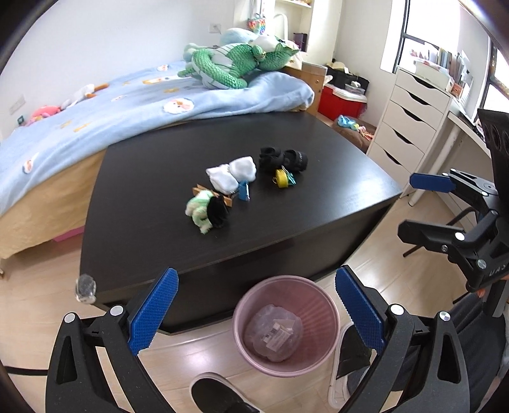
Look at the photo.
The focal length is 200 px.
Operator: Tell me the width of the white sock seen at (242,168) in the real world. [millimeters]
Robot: 36 mm
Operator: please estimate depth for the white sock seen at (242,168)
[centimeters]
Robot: 26.8 cm
